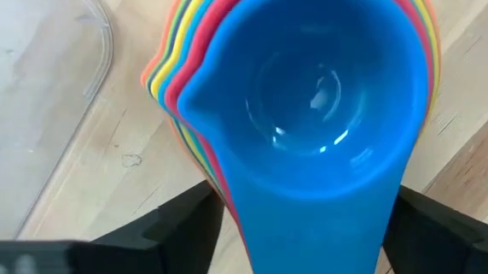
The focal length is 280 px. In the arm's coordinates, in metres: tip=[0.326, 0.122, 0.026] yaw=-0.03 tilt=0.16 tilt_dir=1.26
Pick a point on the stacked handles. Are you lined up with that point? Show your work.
Stacked handles: at (316, 239)
Where the gripper would land: (300, 188)
Error right in the image ≈ 0.001 m
Error up in the image ≈ -0.004 m
Image right, in the arm's axes = (cos(yaw), sin(yaw)) = (cos(-0.03), sin(-0.03)) = (1.000, -0.030)
Image up, in the arm's axes = (-sin(yaw), cos(yaw)) = (0.030, 1.000)
Move = error right · image right + error up · image up = 0.001 · (1.000, -0.030) + (-0.004) · (0.030, 1.000) = (0.001, -0.004) m
Goal = tip + move = (0.326, 0.122) + (0.001, -0.004) = (0.327, 0.118) m
Distance to move = √(0.001² + (-0.004)²) = 0.004 m
Lined up (within 0.02 m)? 0.004 < 0.02, so yes
